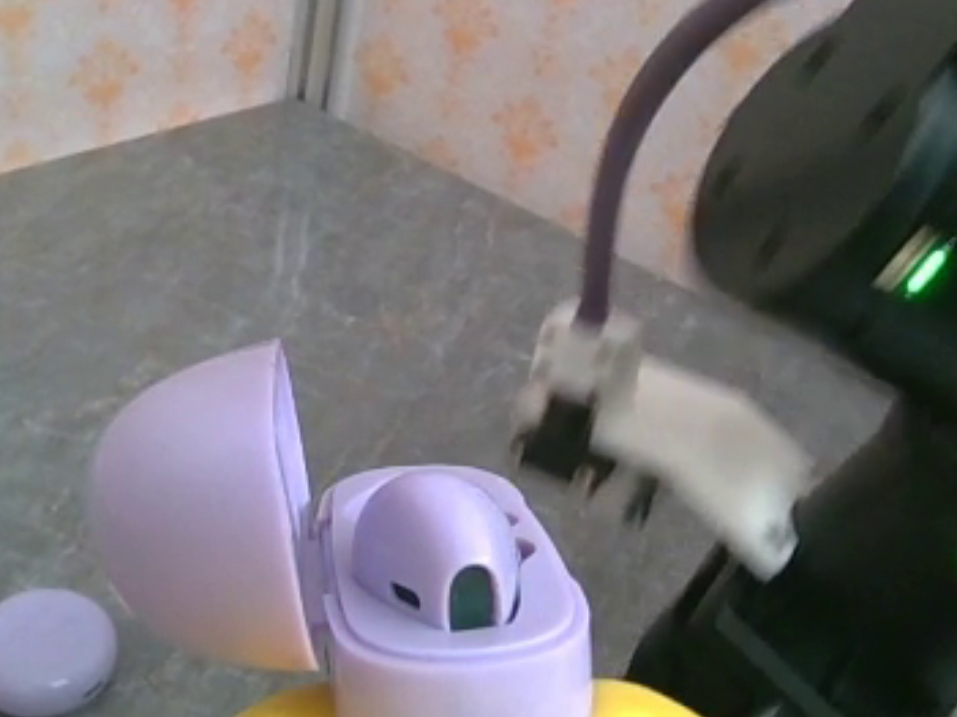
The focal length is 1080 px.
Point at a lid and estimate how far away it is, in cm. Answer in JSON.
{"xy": [197, 473], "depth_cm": 7.6}
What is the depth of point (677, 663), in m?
0.237
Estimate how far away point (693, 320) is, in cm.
69.5
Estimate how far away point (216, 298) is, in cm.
60.4
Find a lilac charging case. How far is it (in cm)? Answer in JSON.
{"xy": [415, 582], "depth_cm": 7.8}
